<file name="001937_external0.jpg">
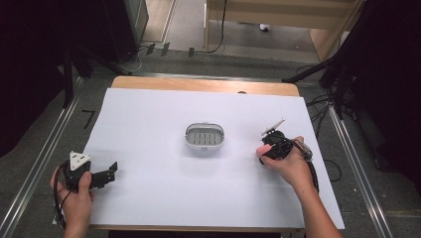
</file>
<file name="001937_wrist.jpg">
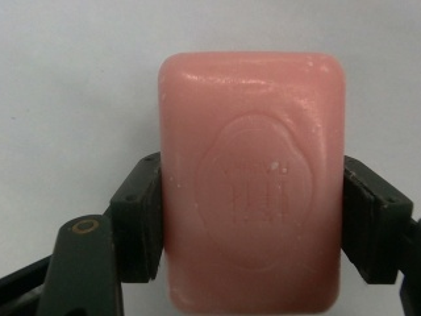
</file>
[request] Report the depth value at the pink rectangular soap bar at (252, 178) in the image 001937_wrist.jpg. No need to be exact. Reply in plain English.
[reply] 8 centimetres from the camera.
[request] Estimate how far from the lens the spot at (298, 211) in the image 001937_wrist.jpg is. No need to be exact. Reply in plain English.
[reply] Depth: 8 centimetres.
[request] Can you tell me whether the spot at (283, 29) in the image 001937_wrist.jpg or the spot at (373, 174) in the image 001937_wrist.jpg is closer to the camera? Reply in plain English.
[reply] That's the spot at (373, 174) in the image 001937_wrist.jpg.
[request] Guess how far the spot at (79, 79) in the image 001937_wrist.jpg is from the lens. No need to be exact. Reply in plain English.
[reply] It's roughly 11 centimetres from the lens.
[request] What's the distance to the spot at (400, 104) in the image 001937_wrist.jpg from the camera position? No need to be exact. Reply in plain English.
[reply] That's 10 centimetres.
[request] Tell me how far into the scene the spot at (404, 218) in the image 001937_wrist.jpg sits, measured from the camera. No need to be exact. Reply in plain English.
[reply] I'd say 7 centimetres.
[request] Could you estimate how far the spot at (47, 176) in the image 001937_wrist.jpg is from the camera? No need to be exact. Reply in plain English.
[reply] Around 11 centimetres.
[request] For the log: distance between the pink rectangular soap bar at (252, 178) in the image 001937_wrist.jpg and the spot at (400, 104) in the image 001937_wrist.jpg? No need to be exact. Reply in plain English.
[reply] Best guess: 7 centimetres.
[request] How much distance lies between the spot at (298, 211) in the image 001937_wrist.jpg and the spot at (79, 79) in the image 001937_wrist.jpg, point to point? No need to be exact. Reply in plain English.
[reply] I'd say 9 centimetres.
